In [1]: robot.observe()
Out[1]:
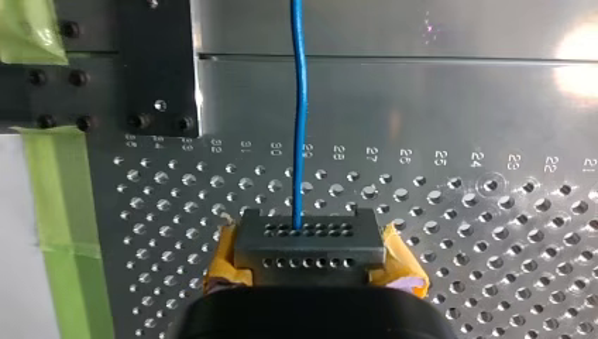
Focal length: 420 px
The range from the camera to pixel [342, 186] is 269 millimetres.
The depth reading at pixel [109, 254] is 320 millimetres.
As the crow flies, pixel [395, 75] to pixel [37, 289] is 323 millimetres.
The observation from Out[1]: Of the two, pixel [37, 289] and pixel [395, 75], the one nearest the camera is pixel [395, 75].
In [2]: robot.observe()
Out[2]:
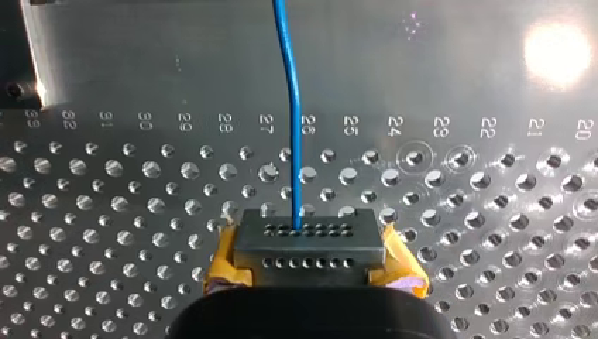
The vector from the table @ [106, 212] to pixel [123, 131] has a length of 48 millimetres.
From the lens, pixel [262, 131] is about 203 millimetres away.
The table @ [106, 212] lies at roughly 230 millimetres from the camera.
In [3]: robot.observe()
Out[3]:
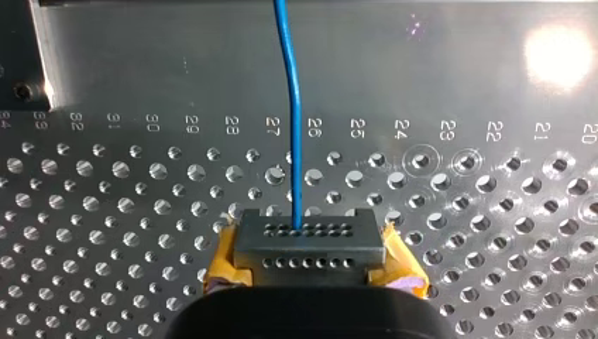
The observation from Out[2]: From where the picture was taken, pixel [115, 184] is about 223 millimetres away.
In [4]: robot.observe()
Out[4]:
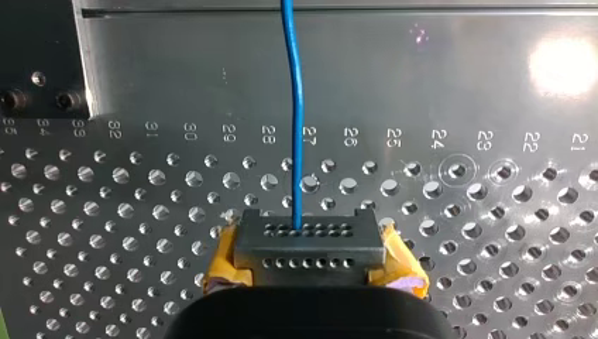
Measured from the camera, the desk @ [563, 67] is 180 millimetres away.
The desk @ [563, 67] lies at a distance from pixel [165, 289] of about 230 millimetres.
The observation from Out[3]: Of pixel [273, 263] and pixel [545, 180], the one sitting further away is pixel [545, 180].
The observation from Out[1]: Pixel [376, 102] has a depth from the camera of 249 millimetres.
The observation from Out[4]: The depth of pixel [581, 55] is 177 millimetres.
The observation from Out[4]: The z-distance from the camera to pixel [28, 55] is 208 millimetres.
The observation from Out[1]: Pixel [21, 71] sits 289 millimetres from the camera.
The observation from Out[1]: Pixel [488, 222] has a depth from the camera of 259 millimetres.
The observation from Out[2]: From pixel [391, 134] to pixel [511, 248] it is 82 millimetres.
